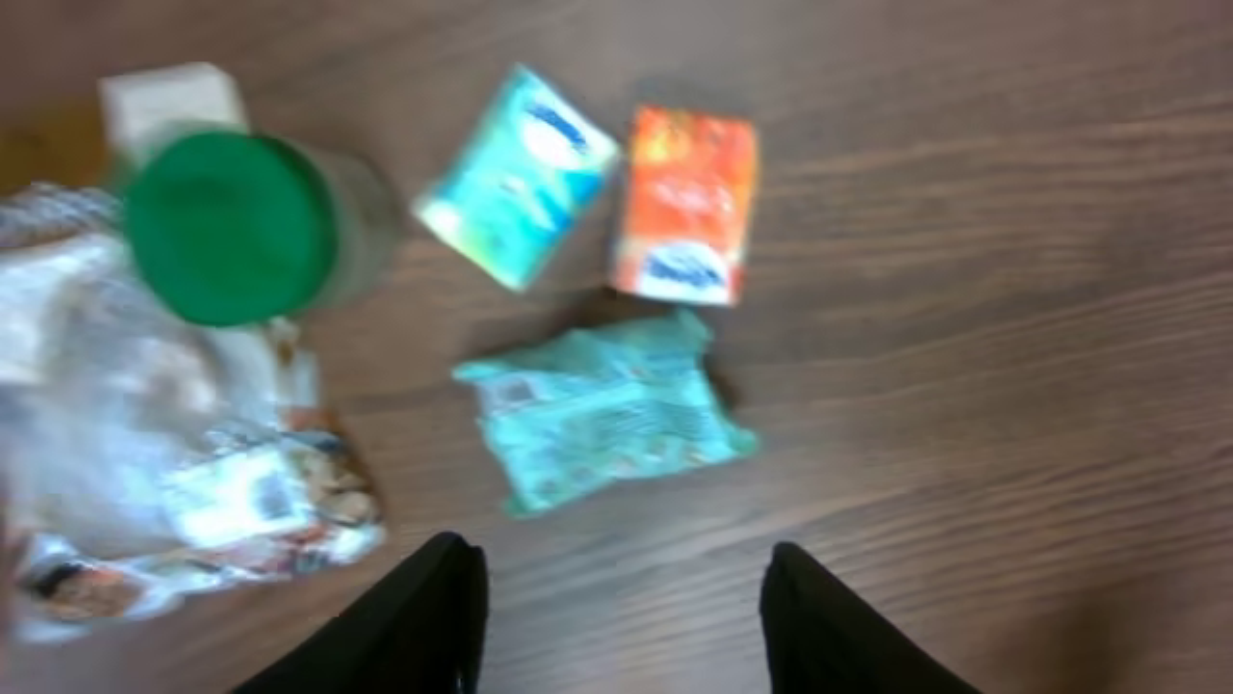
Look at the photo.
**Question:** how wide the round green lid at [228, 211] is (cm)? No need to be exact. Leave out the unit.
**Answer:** 7

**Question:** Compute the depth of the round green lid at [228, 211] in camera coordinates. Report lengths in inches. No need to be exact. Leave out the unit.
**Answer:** 8

